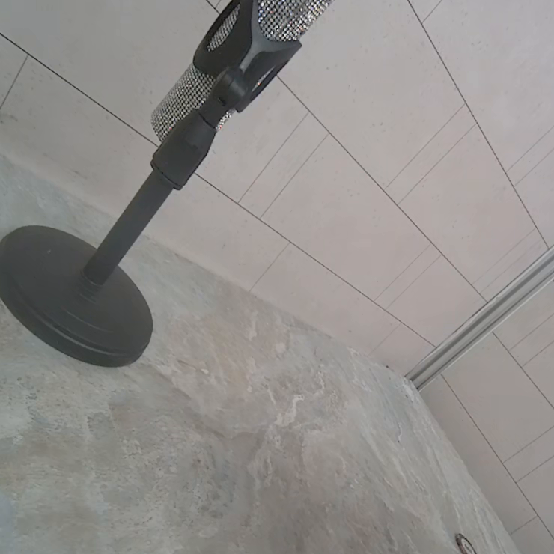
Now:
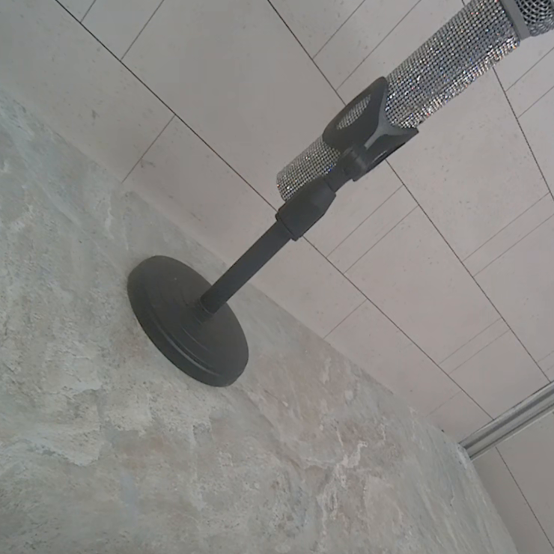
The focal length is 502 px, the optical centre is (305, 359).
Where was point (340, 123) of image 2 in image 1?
[211, 43]
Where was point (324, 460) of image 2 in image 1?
[254, 423]
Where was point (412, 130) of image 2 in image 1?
[293, 44]
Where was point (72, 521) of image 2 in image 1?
out of view
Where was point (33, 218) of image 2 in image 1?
out of view
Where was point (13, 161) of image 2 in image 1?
out of view
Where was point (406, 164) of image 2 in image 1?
[310, 88]
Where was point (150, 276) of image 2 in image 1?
[14, 252]
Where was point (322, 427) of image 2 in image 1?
[250, 389]
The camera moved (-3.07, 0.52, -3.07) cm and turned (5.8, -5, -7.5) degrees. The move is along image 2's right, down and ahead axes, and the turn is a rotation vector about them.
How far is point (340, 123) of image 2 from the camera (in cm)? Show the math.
Same point in image 1: (211, 43)
Lens distortion: small, but non-square pixels can throw off triangulation
Depth ~ 33.0 cm
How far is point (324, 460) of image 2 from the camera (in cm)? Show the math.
Same point in image 1: (254, 423)
Lens distortion: small, but non-square pixels can throw off triangulation
Depth ~ 42.9 cm
